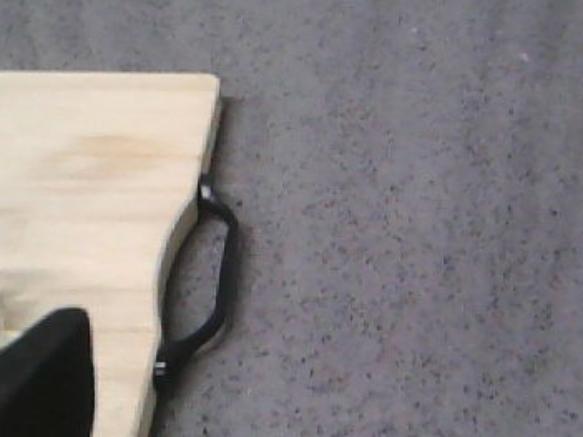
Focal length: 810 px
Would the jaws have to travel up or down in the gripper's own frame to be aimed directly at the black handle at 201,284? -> down
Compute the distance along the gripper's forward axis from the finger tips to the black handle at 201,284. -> approximately 20.2 cm
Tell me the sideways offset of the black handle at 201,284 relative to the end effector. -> left 6.5 cm
